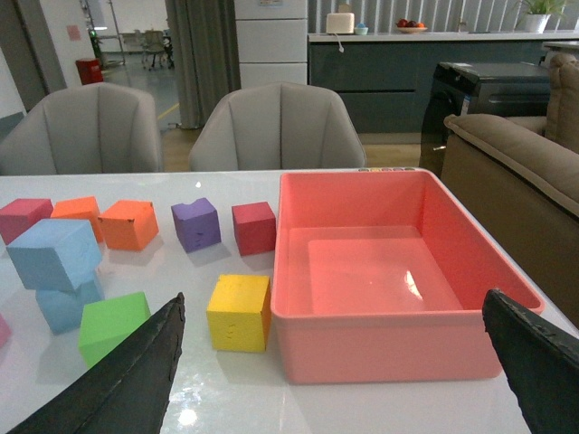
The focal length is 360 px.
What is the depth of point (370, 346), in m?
0.337
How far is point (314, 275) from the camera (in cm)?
52.8
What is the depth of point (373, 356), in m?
0.346
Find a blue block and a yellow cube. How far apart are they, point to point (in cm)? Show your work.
Blue block: pixel (55, 255), depth ≈ 38.4 cm
Yellow cube: pixel (238, 309), depth ≈ 37.8 cm
Difference across the image ≈ 20.6 cm
Depth difference = 38.4 − 37.8 = 0.6 cm
Straight-line distance = √(difference across the image² + depth difference²) = √(20.6² + 0.6²) = 20.6 cm
